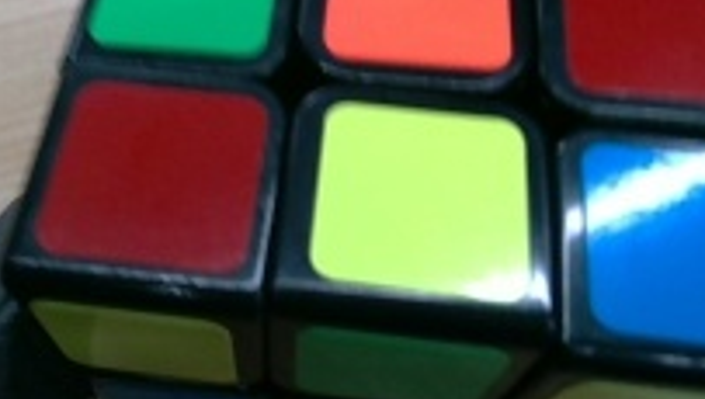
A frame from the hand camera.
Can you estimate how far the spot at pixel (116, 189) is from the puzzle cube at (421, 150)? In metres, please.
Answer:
0.02 m
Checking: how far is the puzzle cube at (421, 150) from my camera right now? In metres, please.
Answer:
0.05 m
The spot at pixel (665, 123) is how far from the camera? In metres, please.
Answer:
0.05 m
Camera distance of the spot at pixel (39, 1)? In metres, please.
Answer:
0.13 m
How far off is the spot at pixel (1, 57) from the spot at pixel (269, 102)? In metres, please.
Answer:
0.09 m
